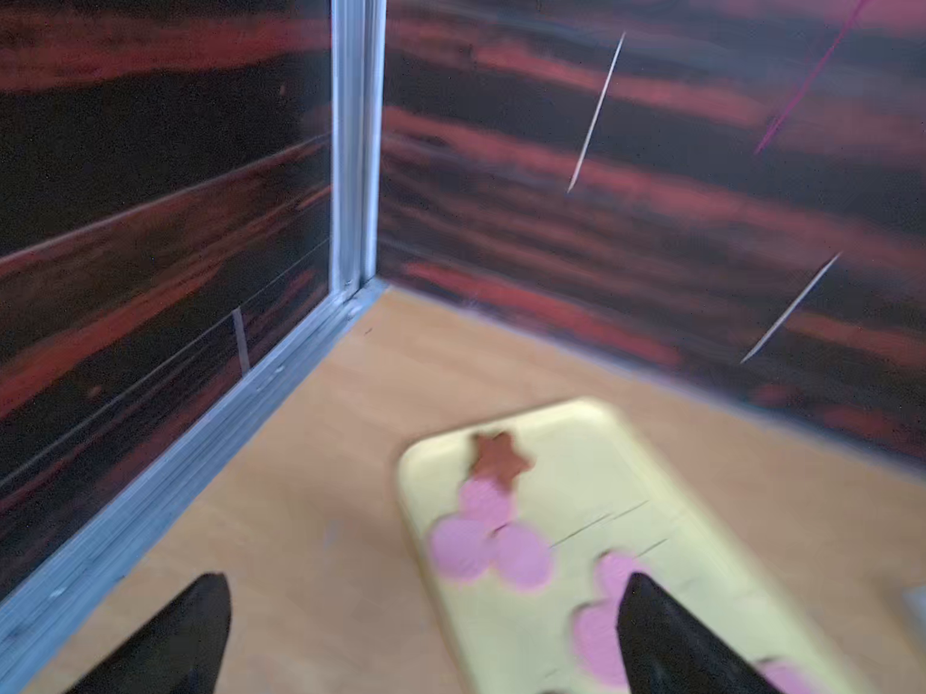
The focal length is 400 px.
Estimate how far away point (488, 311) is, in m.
0.48
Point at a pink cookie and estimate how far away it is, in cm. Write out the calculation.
Position in the image: (458, 537)
Opposite edges: (428, 552), (489, 545)
Size in the image = √((489 - 428)² + (552 - 545)²) = 61 px
True size ≈ 4.4 cm
Depth = focal length · true size / size in the image = 400 · 4.4 / 61 = 28.9 cm
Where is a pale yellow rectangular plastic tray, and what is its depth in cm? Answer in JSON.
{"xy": [595, 477], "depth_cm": 34.5}
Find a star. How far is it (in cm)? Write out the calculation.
Position in the image: (499, 462)
Opposite edges: (476, 447), (526, 470)
Size in the image = √((526 - 476)² + (470 - 447)²) = 55 px
True size ≈ 4.5 cm
Depth = focal length · true size / size in the image = 400 · 4.5 / 55 = 32.7 cm
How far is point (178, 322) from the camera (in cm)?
33.5
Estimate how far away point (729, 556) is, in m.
0.31
